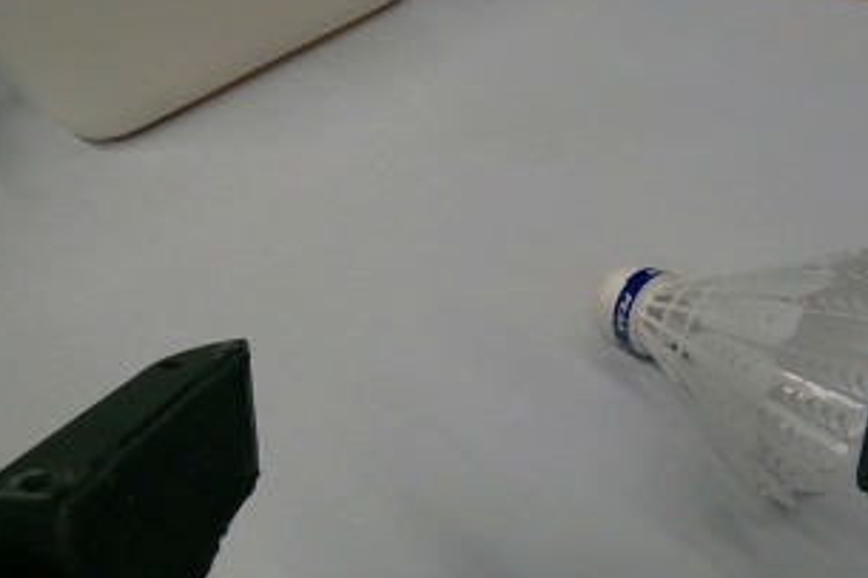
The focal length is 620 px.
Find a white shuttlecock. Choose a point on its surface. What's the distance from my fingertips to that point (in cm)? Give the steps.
Where the fingertips would meet: pixel (543, 349), depth ≈ 11.2 cm
White shuttlecock: pixel (764, 337), depth ≈ 13.1 cm
Forward = object depth - fingertip depth = 13.1 - 11.2 = 1.9 cm
Right of the fingertips ≈ 4.8 cm
Down from the fingertips ≈ -0.1 cm
Straight-line distance = √(forward² + right² + down²) = √(1.9² + 4.8² + (-0.1)²) = 5.2 cm
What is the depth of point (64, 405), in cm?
21.8
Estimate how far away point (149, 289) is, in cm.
25.5
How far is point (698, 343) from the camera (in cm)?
15.0
